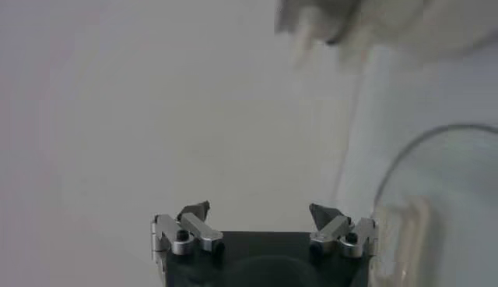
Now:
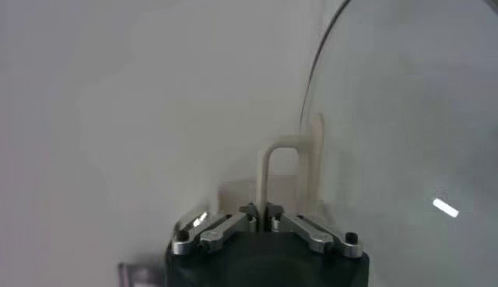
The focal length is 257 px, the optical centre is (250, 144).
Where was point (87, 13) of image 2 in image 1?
[165, 119]
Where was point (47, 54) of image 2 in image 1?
[127, 142]
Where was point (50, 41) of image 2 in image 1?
[133, 134]
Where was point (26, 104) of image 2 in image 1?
[98, 175]
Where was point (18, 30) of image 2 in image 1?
[115, 124]
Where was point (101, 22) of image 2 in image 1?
[173, 126]
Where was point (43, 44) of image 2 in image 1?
[128, 134]
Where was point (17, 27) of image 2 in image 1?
[115, 122]
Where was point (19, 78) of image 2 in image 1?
[101, 156]
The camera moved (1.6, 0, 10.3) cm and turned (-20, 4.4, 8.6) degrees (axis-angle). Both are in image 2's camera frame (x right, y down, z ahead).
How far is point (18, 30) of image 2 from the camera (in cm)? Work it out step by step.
Same point in image 1: (115, 124)
Lens distortion: small
Corrected for the turn = (115, 124) rotated by (20, -4.4, -8.6) degrees = (67, 50)
Shift in x = 67 - 18 = 49 px
Pixels from centre = 67 - 250 = -183 px
Depth = (focal length * move right - pixels from centre * move ahead) / shift = (257 * 1.6 - (-183) * 10.3) / 49 = (411.2 - (-1884.9)) / 49 = 2296.1 / 49 = 46.9 cm
